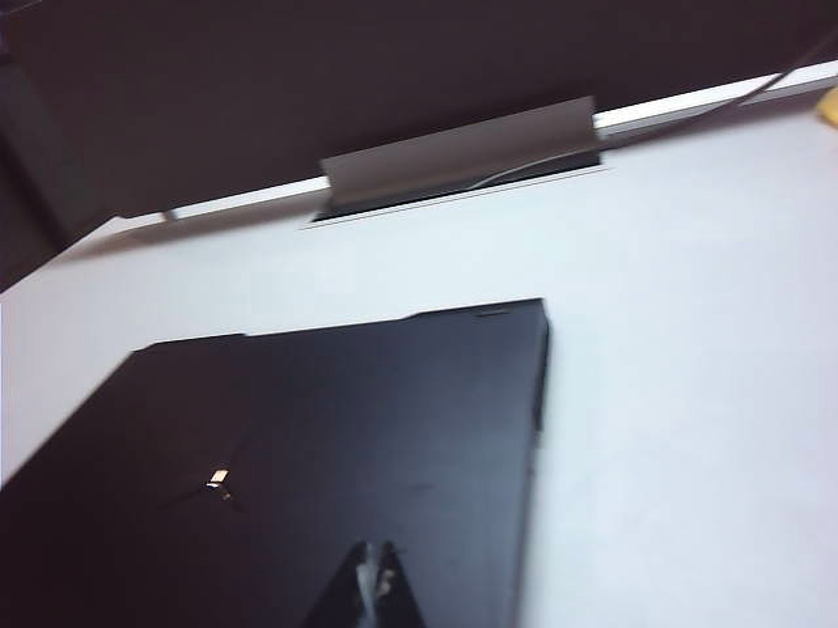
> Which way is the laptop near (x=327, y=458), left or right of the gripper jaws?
left
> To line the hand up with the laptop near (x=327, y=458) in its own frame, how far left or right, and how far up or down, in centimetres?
5.2 centimetres left, 17.0 centimetres down
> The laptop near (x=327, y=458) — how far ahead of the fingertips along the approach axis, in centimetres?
18.6 centimetres
